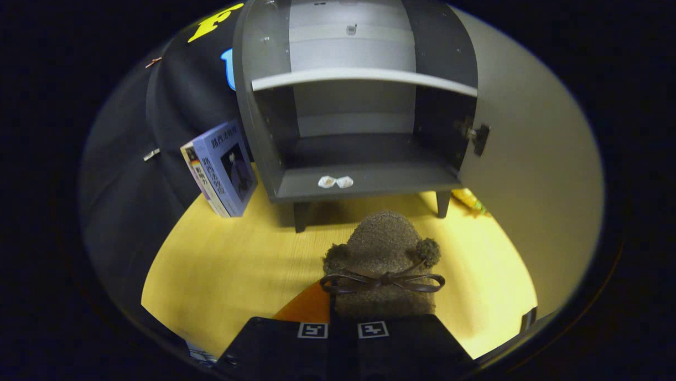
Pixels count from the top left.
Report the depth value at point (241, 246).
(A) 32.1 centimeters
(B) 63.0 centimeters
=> A
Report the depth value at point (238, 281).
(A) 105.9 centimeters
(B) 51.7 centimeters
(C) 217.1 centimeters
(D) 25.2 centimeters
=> D
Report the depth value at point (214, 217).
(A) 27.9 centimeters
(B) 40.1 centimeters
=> B
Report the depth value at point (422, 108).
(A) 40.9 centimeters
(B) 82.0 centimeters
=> A
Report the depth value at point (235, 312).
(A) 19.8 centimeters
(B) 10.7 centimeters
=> A
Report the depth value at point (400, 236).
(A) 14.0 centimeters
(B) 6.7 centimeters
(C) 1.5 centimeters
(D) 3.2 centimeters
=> A
